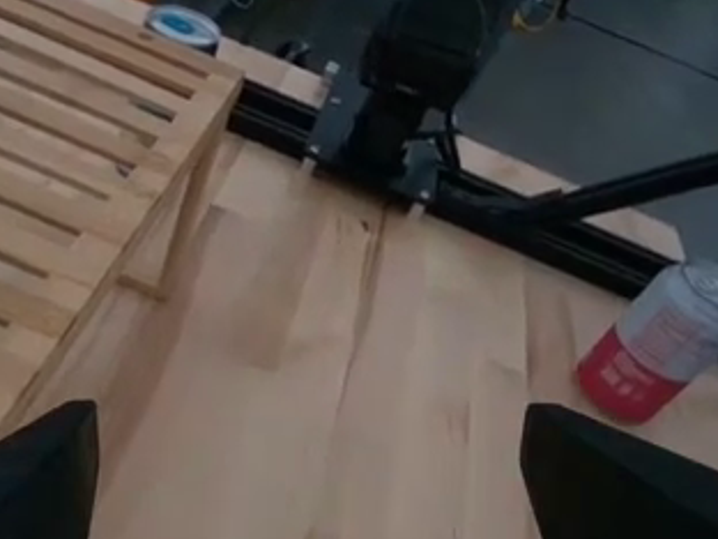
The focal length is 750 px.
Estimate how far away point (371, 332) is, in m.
0.548
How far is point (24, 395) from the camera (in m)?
0.224
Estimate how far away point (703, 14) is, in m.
5.151
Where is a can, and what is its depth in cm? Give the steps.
Location: (686, 321)
Endpoints: (628, 307), (699, 373)
Span in pixels = √((699 − 628)² + (373 − 307)²) = 97 px
Physical span ≈ 6.3 cm
Depth = focal length × physical span / span in pixels = 750 × 6.3 / 97 = 48.7 cm
